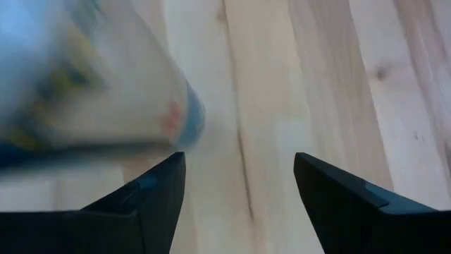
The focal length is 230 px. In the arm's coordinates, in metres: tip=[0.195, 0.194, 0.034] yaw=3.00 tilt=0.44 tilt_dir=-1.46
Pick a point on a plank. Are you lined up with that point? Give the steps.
Plank: at (418, 166)
Going straight down, the gripper lands at: (247, 158)
Offset right in the picture ≈ 0.114 m
Offset up in the picture ≈ -0.004 m
Picture right, in the arm's axes = (cos(yaw), sin(yaw)) = (cos(3.00), sin(3.00)) = (-0.990, 0.141)
Picture up, in the arm's axes = (-sin(yaw), cos(yaw)) = (-0.141, -0.990)
Move = offset right · picture right + offset up · picture up = 0.114 · (-0.990, 0.141) + (-0.004) · (-0.141, -0.990) = (-0.112, 0.020) m
Goal = tip + move = (0.195, 0.194) + (-0.112, 0.020) = (0.083, 0.214) m
Distance to move = √((-0.112)² + 0.020²) = 0.114 m
Lined up (within 0.02 m)? 0.114 ≥ 0.02, so no
